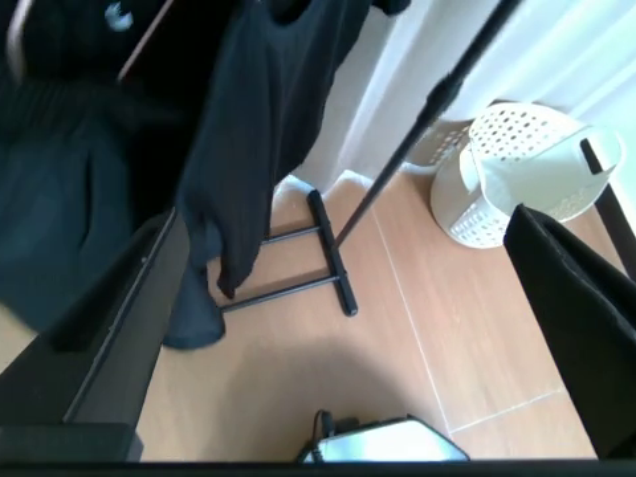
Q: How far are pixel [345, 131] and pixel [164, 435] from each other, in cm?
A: 88.4 cm.
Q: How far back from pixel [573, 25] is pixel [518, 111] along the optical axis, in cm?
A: 38.2 cm.
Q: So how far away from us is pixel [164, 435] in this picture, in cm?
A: 109.7 cm.
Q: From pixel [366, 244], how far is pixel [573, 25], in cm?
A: 76.2 cm.
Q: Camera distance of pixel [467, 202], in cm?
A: 117.2 cm.
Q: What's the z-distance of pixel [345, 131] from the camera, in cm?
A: 99.9 cm.
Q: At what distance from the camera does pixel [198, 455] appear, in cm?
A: 109.5 cm.
